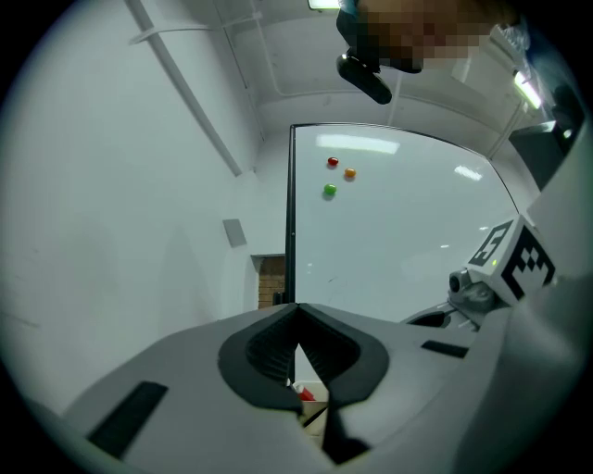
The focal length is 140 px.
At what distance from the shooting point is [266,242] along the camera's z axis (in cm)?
108.0

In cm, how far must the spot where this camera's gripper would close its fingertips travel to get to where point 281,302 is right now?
13.7

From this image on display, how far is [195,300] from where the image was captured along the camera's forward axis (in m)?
0.637

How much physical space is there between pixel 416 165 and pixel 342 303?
17.91 inches

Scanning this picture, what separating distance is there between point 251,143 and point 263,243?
1148 mm

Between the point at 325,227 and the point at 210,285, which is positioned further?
the point at 210,285

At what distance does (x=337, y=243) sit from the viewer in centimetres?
26.6

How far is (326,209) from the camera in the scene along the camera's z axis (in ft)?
0.972

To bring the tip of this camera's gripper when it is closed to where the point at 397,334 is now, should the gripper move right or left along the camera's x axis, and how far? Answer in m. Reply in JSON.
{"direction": "right", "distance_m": 0.038}

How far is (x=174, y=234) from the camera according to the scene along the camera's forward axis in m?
0.564

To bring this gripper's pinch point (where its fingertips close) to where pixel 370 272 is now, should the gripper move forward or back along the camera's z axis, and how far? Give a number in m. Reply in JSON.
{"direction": "forward", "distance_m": 0.129}

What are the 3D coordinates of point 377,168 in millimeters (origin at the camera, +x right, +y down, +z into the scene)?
(221, -188, 329)

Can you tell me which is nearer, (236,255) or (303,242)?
(303,242)

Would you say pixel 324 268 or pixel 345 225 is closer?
pixel 324 268

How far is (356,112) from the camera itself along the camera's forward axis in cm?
133.6

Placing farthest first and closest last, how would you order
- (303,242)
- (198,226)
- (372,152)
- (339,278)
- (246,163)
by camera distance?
(246,163) → (198,226) → (372,152) → (303,242) → (339,278)

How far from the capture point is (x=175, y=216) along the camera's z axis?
57.3cm

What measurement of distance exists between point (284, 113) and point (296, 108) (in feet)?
0.494

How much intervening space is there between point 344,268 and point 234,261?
0.924 m

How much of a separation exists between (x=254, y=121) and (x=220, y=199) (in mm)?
1180

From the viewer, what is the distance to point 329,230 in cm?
27.8

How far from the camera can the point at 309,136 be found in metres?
0.408

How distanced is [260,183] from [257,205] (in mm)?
258

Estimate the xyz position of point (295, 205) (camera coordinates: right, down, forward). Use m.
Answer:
(-0.004, -0.071, 0.308)

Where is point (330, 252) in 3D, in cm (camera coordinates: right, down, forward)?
(6.4, 3.0, 26.2)

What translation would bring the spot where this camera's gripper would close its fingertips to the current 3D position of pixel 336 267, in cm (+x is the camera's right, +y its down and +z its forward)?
(6.6, 0.3, 14.0)

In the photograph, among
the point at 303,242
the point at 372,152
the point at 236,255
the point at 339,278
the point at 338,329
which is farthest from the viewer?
the point at 236,255
